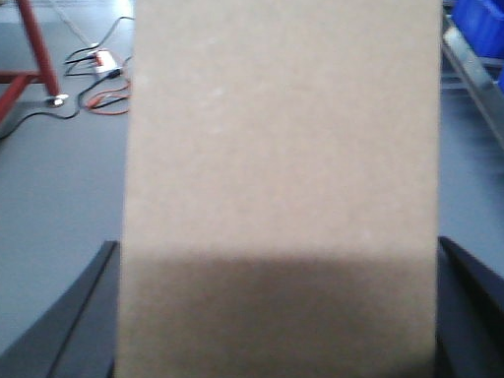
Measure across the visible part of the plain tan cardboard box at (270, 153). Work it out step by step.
True size ≈ 4.9 cm
Opposite edges: (128, 151), (437, 157)
Size in the image = sqrt((437 - 128)^2 + (157 - 151)^2) = 309 px
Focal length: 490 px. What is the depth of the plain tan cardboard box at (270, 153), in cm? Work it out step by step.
Depth = focal length * true size / size in the image = 490 * 4.9 / 309 = 7.8 cm
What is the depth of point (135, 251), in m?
0.076
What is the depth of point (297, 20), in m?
0.079
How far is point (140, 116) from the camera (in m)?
0.078
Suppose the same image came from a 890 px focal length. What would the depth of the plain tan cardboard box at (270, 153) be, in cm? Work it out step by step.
Depth = focal length * true size / size in the image = 890 * 4.9 / 309 = 14.1 cm
